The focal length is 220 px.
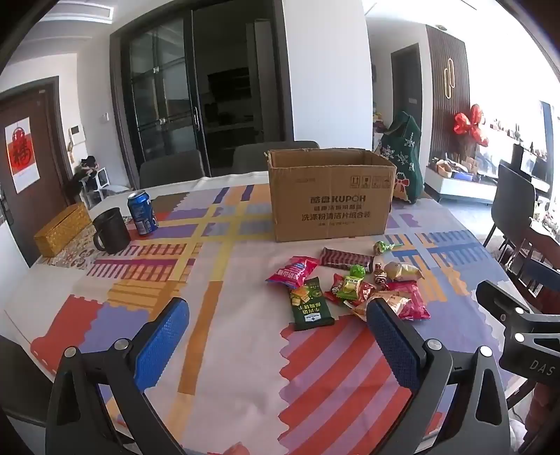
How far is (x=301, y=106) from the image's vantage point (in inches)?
50.63

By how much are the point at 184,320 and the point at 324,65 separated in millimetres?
1626

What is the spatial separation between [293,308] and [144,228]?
42.6 centimetres

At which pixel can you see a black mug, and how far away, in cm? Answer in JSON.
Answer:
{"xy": [110, 230], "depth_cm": 40.7}

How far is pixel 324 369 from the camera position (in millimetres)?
207

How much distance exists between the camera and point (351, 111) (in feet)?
4.205

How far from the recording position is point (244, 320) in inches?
10.83

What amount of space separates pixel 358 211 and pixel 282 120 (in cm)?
129.8

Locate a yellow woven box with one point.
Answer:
(63,229)

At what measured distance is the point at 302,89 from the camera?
1215 millimetres

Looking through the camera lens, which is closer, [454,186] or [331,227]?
[331,227]

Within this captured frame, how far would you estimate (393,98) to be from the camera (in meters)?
2.604

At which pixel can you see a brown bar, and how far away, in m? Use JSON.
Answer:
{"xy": [346, 261], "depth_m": 0.345}

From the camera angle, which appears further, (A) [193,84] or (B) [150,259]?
(A) [193,84]

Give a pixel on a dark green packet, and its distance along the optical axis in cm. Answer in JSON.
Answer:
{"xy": [310, 304], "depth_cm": 27.6}

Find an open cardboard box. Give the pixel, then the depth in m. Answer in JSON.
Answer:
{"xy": [331, 195], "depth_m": 0.357}

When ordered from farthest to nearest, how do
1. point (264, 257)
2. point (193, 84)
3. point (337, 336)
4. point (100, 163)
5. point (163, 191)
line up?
point (100, 163) → point (193, 84) → point (163, 191) → point (264, 257) → point (337, 336)

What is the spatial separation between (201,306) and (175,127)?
1.749m

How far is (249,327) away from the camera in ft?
0.867

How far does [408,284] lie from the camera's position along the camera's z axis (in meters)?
0.276

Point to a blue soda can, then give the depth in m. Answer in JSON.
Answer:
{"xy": [141, 213], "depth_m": 0.453}

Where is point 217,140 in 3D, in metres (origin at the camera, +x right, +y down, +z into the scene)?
(-0.966, -1.579, 3.125)

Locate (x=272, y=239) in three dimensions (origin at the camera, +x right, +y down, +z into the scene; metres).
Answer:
(-0.010, 0.004, 0.426)
